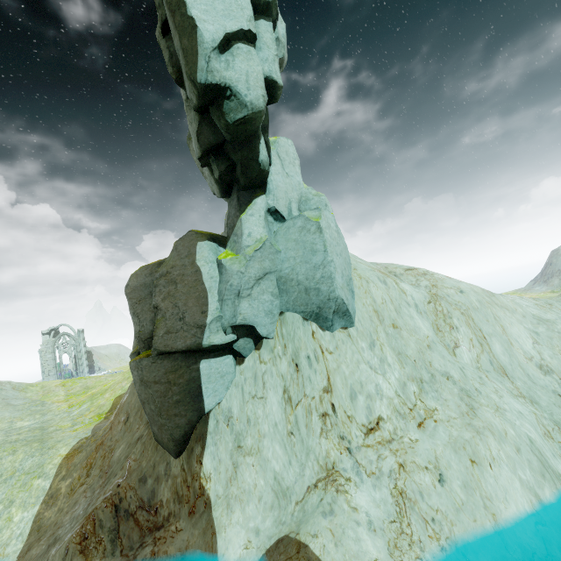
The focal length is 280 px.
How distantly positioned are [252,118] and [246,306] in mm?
8467

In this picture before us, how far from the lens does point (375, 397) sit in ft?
42.9

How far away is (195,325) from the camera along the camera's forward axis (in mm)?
13969

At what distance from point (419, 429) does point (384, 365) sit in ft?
9.70

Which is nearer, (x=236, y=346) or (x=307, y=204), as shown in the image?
(x=236, y=346)

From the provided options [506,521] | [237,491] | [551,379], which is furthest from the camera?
[551,379]

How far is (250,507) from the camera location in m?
12.1

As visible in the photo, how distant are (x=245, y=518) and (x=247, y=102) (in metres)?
17.3

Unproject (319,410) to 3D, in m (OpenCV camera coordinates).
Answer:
(1.79, 5.97, 12.87)

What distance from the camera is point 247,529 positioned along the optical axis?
11.6 metres

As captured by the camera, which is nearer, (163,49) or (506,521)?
(506,521)

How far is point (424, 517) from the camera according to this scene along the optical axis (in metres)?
10.2

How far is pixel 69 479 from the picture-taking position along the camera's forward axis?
1641 cm

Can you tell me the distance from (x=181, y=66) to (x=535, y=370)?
22680 millimetres

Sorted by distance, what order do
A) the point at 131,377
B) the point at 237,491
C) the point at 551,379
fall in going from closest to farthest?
the point at 237,491 → the point at 551,379 → the point at 131,377

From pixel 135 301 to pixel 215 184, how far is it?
8.03 m

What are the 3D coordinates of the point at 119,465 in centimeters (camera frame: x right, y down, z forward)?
(-852, 982, 1486)

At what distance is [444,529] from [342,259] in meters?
11.3

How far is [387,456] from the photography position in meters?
11.6

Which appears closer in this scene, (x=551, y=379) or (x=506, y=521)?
(x=506, y=521)

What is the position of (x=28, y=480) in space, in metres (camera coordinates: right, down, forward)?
(-15.41, 12.25, 17.16)

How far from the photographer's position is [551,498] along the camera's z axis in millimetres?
10602

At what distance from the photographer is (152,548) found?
1208cm
